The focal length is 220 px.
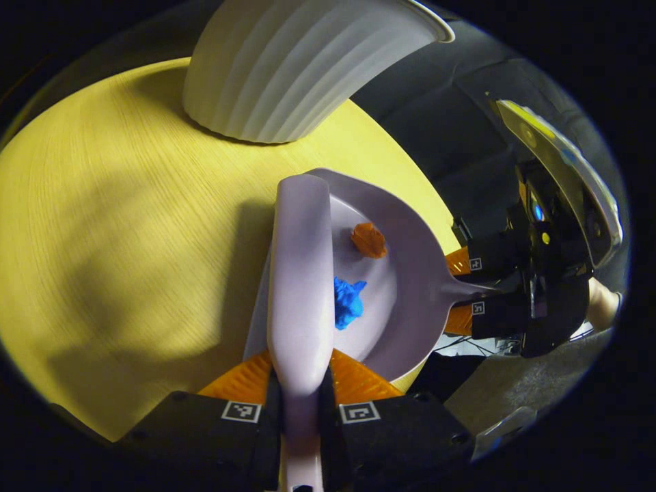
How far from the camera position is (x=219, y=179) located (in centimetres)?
18.6

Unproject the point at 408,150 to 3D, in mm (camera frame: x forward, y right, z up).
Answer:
(575, 255, 325)

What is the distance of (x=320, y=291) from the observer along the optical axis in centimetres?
11.6

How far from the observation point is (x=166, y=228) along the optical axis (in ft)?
0.48

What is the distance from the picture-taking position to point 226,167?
19.4 centimetres

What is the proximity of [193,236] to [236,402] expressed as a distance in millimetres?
151

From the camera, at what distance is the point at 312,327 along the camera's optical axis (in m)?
0.10

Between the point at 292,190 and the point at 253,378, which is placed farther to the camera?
the point at 292,190

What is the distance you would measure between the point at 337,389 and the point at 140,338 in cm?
15.3

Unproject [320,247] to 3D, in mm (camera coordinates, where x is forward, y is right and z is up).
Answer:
(129, -4, -1)

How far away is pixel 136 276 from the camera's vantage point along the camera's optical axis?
0.12 m

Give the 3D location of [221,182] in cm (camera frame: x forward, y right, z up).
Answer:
(18.6, -10.2, 7.1)

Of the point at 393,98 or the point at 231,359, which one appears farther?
the point at 393,98

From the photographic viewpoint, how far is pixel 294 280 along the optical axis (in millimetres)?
115

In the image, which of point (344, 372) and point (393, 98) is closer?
point (344, 372)

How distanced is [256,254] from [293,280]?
87 millimetres

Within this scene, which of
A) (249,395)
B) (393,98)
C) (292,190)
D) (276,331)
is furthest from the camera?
(393,98)

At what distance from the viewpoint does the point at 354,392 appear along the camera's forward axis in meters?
0.08

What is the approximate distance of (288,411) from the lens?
0.09 meters

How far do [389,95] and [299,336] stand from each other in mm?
557

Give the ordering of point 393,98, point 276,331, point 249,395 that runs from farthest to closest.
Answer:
point 393,98, point 276,331, point 249,395

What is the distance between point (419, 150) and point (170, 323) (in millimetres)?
716

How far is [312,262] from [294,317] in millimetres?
36
